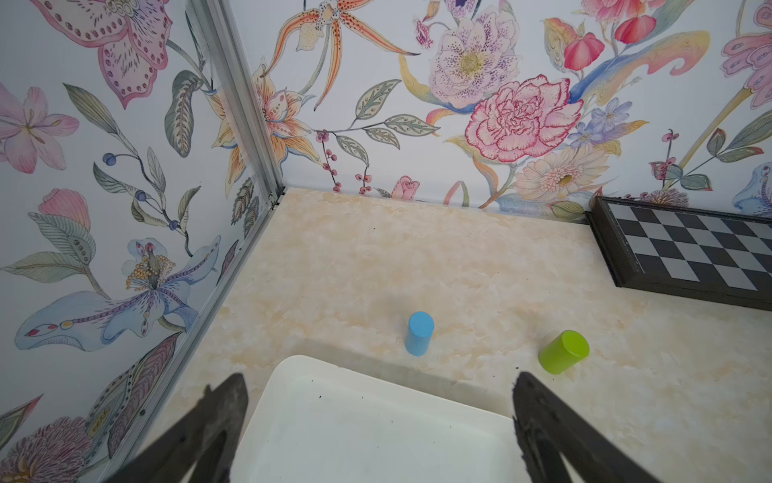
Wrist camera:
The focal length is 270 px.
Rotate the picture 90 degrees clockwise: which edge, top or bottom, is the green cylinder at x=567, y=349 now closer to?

bottom

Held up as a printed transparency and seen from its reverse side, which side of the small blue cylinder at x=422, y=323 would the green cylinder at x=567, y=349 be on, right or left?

left

